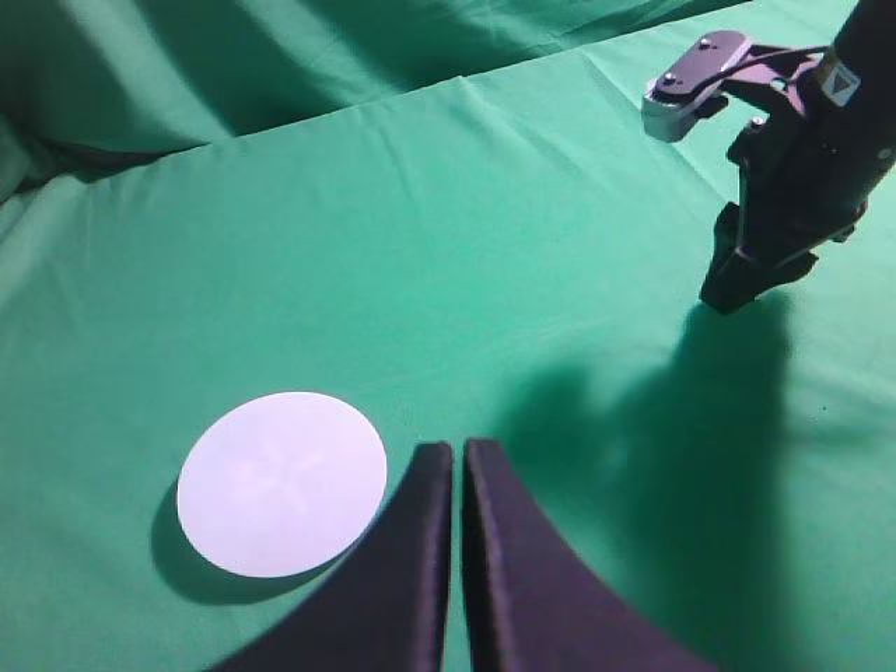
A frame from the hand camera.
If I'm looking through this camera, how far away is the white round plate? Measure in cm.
39.8 cm
